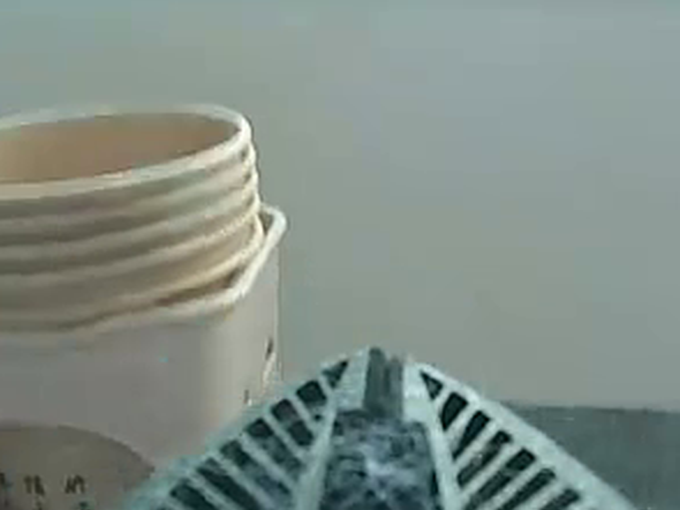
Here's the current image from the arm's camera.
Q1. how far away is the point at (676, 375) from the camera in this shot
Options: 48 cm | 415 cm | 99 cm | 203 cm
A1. 48 cm

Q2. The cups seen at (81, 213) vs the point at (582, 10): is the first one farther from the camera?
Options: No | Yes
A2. No

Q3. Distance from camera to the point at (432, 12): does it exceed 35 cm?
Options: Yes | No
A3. Yes

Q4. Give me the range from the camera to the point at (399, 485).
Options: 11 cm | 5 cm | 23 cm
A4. 11 cm

